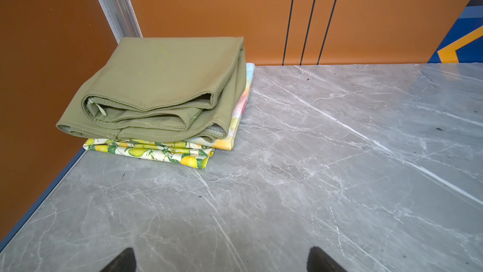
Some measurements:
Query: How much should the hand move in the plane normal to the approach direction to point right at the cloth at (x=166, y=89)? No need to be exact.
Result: 0.07 metres to the left, then 0.06 metres up
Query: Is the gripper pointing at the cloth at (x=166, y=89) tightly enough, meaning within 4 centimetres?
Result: No
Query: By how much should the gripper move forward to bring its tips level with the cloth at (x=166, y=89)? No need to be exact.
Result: 0.17 metres
